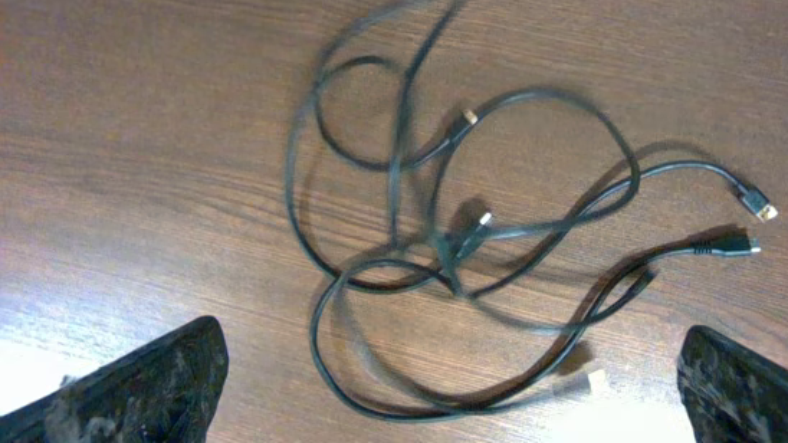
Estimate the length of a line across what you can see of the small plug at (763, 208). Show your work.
Real span ~ 2.7 cm
Edge pixels: (747, 192), (772, 218)
Apparent span = sqrt((772 - 747)**2 + (218 - 192)**2) = 36 px
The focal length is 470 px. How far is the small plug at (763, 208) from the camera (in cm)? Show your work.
Depth = focal length * real span / apparent span = 470 * 2.7 / 36 = 35.2 cm
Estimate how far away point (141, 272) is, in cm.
38.2
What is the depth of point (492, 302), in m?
0.36
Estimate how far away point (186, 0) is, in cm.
40.6
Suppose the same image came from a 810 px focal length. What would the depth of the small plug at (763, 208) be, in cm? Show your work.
Depth = focal length * real span / apparent span = 810 * 2.7 / 36 = 60.8 cm
